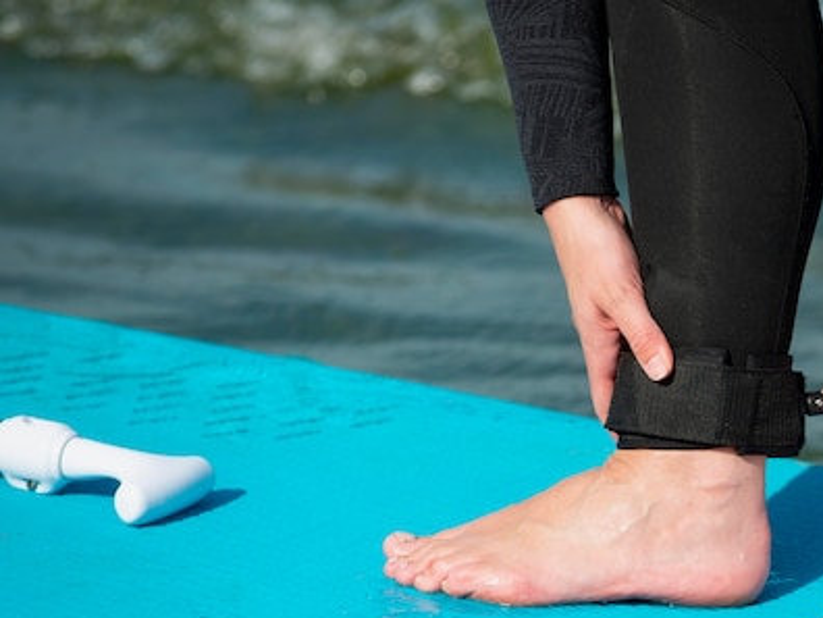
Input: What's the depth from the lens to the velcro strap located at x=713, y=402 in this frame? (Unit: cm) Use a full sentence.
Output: The depth of the velcro strap located at x=713, y=402 is 190.4cm.
